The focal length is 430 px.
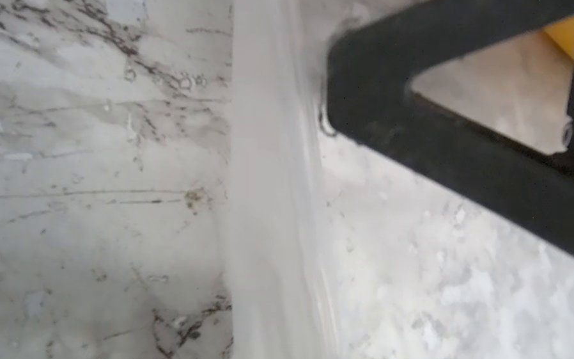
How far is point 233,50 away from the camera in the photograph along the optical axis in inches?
5.61

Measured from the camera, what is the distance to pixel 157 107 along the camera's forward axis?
128 mm

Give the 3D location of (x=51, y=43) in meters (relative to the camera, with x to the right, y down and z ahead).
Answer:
(-0.060, -0.033, 0.119)

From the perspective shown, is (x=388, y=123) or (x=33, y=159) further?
(x=33, y=159)

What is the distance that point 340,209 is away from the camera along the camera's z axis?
151 mm

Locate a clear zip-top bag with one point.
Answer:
[275, 207]

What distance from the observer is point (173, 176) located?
127 millimetres

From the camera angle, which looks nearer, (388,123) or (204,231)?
(388,123)

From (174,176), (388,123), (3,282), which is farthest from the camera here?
(174,176)

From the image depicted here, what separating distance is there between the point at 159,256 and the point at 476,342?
131 mm

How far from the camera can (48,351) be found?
0.353ft

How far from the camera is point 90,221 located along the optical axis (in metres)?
0.12

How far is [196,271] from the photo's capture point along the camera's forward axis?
12.6cm

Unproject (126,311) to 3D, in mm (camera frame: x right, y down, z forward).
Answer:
(-42, 33, 116)

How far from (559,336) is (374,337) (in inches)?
4.44

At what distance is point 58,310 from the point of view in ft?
0.36

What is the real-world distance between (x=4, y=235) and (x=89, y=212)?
0.061 feet

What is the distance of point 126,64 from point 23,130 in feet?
0.10
